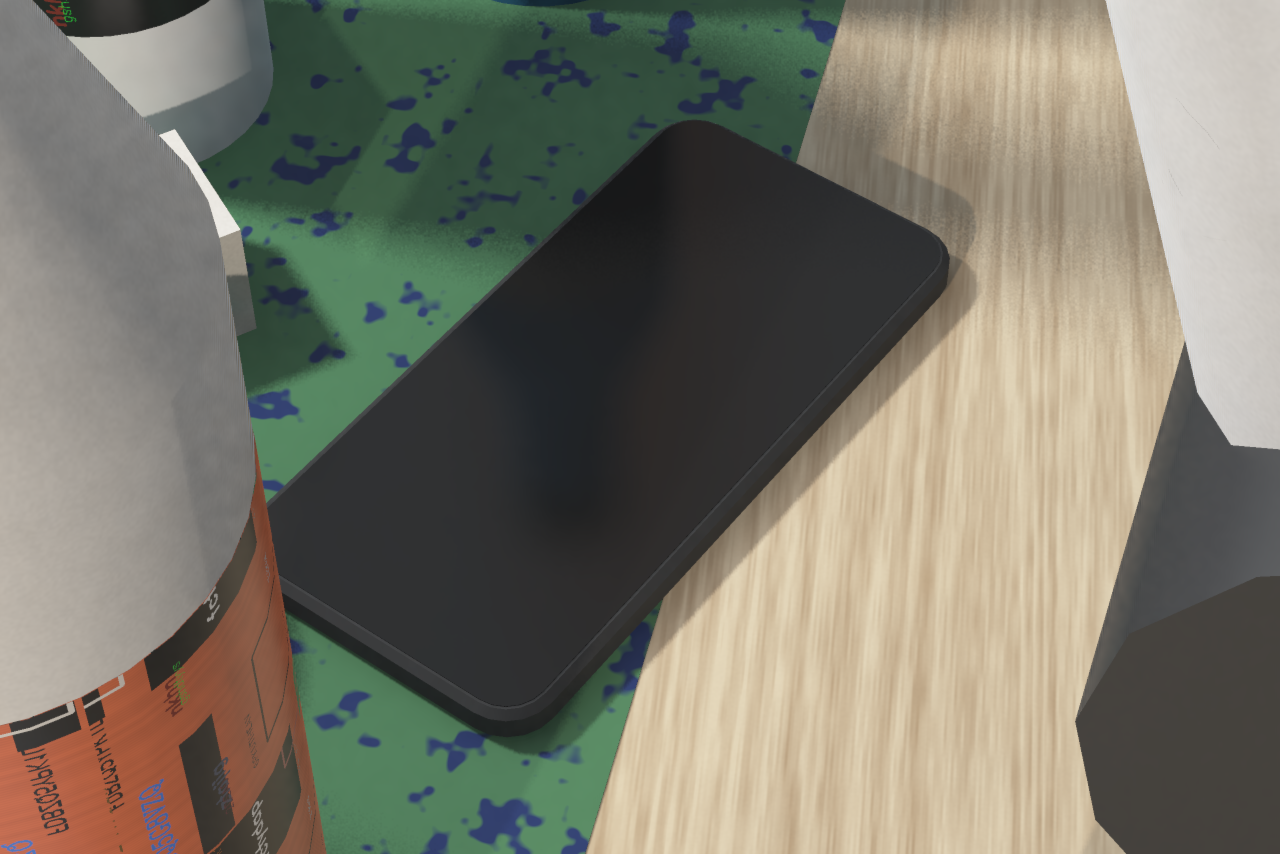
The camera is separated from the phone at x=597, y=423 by 56 cm.
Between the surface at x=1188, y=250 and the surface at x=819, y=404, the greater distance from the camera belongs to the surface at x=819, y=404.
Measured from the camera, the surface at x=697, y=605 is 54 cm away.
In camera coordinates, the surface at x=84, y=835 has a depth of 36 cm.
